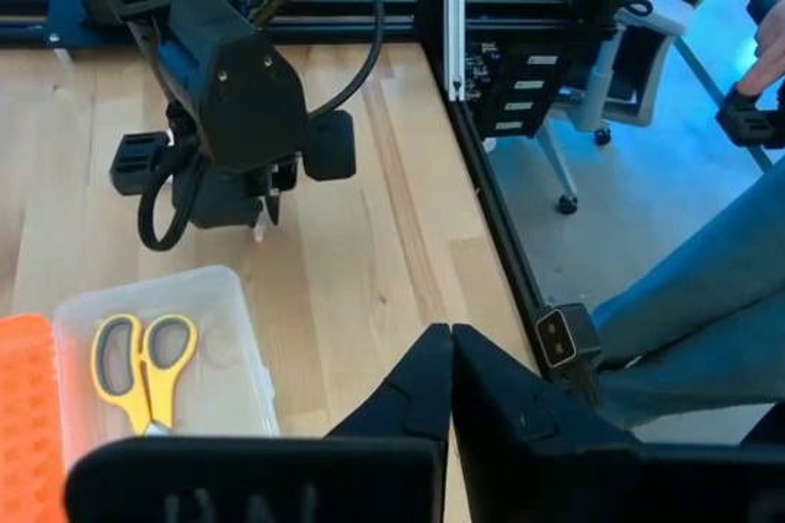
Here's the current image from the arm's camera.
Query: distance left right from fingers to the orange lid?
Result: 28.9 centimetres to the left
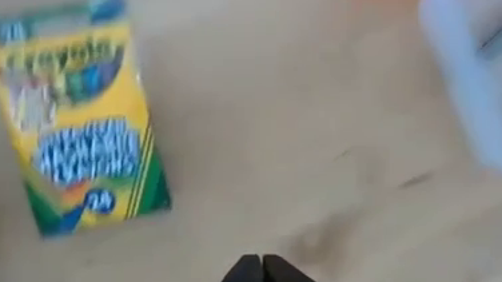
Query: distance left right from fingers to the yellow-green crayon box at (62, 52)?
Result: 8.3 centimetres to the left
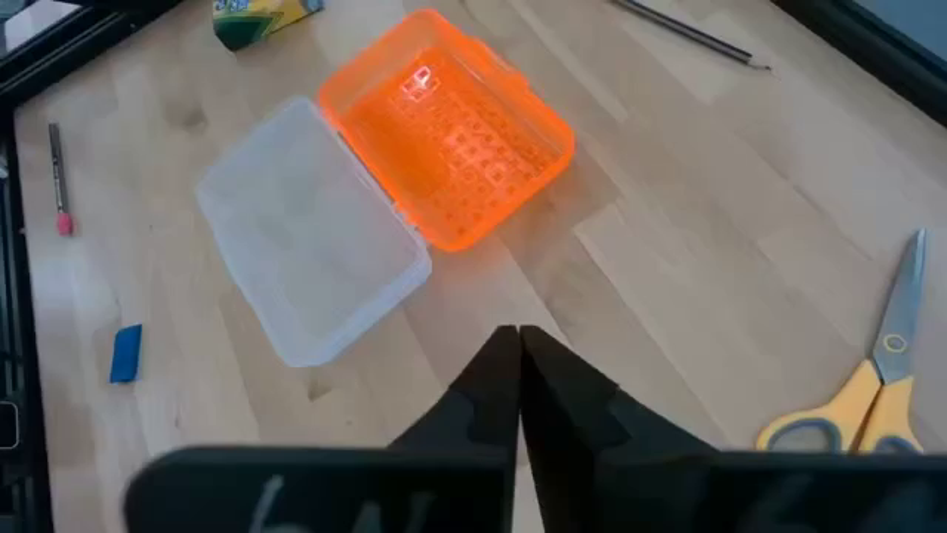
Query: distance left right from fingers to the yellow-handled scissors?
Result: 20.9 centimetres to the right
